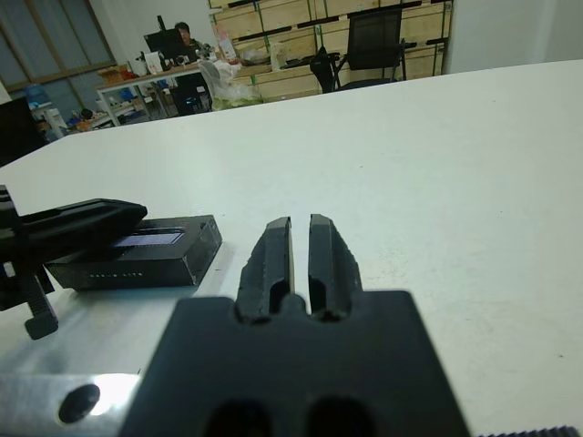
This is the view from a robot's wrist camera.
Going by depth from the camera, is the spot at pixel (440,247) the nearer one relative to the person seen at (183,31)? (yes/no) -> Yes.
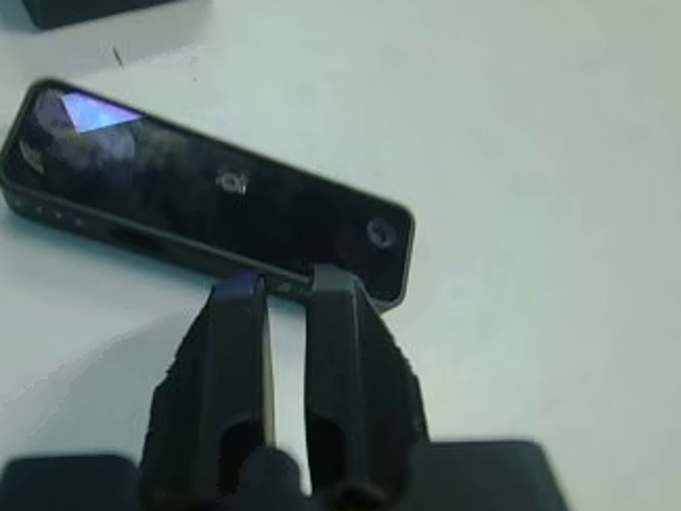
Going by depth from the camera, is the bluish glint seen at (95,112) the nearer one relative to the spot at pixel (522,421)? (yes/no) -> Yes.
